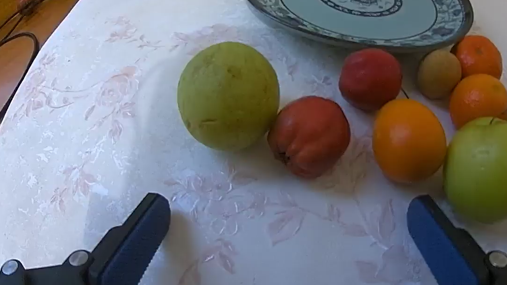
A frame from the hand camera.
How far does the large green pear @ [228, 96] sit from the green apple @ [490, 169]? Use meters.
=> 0.099
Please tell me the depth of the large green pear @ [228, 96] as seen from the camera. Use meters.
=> 0.102
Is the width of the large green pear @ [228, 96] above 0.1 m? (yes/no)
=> No
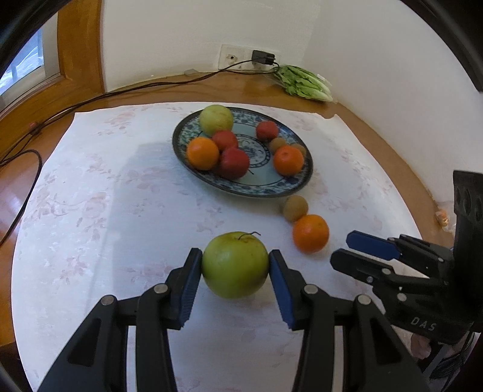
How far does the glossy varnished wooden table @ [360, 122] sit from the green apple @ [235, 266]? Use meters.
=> 0.697
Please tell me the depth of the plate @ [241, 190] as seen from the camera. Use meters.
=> 0.179
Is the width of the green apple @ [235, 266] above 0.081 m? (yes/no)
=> No
